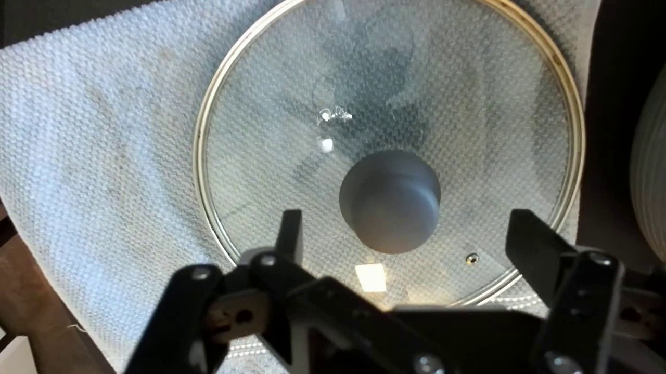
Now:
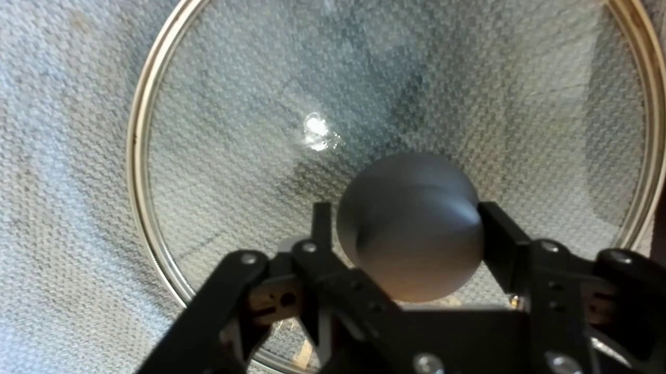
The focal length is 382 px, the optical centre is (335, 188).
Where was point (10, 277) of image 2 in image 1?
[103, 231]
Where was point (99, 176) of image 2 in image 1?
[171, 160]
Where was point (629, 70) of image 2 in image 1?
[555, 94]
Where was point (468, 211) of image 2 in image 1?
[429, 195]
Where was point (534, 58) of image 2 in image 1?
[484, 84]
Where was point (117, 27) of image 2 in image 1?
[191, 57]
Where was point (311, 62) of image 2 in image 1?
[324, 83]
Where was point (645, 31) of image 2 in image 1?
[562, 67]
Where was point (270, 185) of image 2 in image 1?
[293, 170]
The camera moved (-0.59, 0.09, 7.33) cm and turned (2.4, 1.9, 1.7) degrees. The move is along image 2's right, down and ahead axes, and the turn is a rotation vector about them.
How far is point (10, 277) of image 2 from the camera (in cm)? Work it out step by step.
Same point in image 1: (103, 231)
Lens distortion: small
Without the rotation = (103, 231) rotated by (-2.4, -1.9, -1.7) degrees = (85, 256)
Shift in x = 85 − 10 = 75 px
Pixels from centre = 85 − 335 = -250 px
Depth = (focal length × move right − pixels from centre × move ahead) / shift = (382 × (-0.59) − (-250) × 7.33) / 75 = (-225.38 − (-1832.5)) / 75 = 1607.12 / 75 = 21.4 cm
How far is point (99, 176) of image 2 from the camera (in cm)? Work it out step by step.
Same point in image 1: (171, 160)
Lens distortion: small
Without the rotation = (171, 160) rotated by (-2.4, -1.9, -1.7) degrees = (156, 181)
Shift in x = 156 − 99 = 57 px
Pixels from centre = 156 − 335 = -179 px
Depth = (focal length × move right − pixels from centre × move ahead) / shift = (382 × (-0.59) − (-179) × 7.33) / 57 = (-225.38 − (-1312.07)) / 57 = 1086.69 / 57 = 19.1 cm
